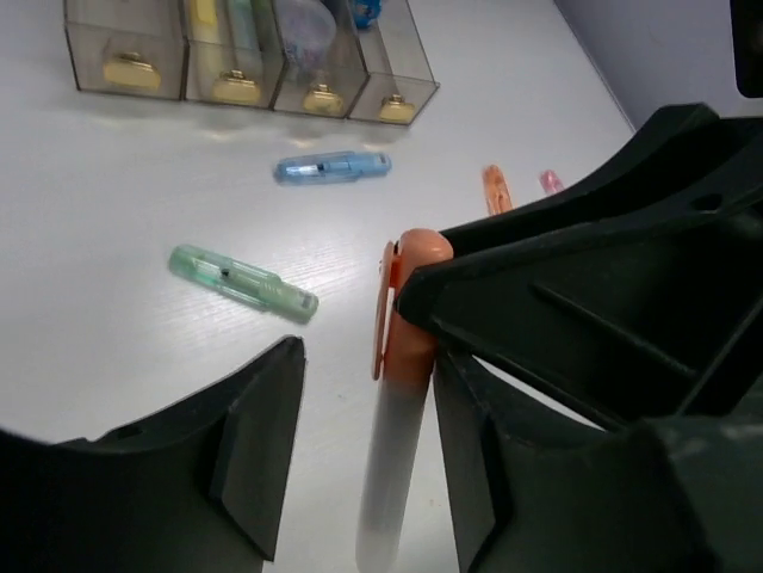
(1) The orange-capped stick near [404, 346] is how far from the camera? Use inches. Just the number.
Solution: 5.3
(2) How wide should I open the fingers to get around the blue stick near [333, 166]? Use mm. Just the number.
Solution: 28
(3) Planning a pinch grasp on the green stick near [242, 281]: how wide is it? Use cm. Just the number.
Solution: 3.1
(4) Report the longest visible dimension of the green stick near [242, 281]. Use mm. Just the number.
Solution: 120
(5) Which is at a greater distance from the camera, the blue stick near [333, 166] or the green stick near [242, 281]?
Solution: blue stick
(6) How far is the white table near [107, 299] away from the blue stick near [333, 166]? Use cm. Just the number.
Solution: 22.4
